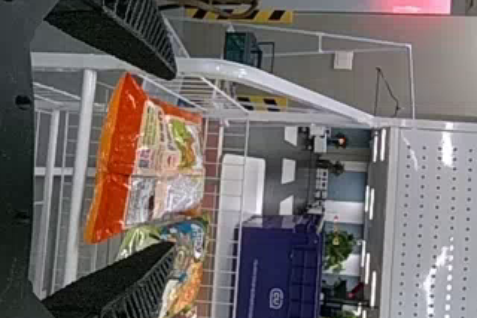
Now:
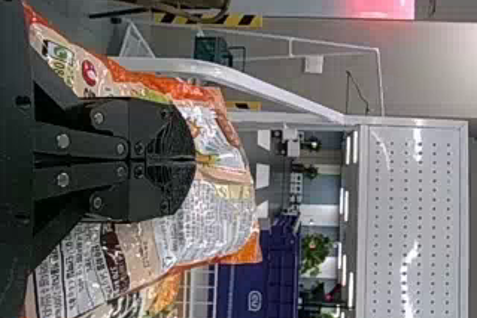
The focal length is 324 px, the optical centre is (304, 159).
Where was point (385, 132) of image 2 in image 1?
[416, 135]
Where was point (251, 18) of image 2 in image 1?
[281, 13]
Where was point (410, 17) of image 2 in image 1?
[446, 11]
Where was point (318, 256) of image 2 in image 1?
[341, 253]
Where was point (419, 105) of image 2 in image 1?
[453, 104]
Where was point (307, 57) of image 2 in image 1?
[337, 53]
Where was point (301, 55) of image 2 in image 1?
[331, 51]
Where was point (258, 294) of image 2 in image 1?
[280, 292]
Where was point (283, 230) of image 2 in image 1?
[307, 229]
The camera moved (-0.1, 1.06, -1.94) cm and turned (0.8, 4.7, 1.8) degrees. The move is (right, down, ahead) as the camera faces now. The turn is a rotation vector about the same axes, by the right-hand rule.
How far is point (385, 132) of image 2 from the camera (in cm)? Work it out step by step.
Match in image 1: (416, 135)
Lens distortion: small
With the camera's turn undone = (416, 135) rotated by (-0.8, -4.7, -1.8) degrees = (386, 137)
Parallax in y = 137 - 132 = 5 px, too small to triangulate
Depth by eye ≈ 57.1 cm
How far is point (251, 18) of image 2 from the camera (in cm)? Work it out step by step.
Match in image 1: (281, 13)
Lens distortion: small
With the camera's turn undone = (281, 13) rotated by (-0.8, -4.7, -1.8) degrees = (250, 18)
Parallax in x = 250 - 251 = -1 px, too small to triangulate
Depth by eye ≈ 228.2 cm
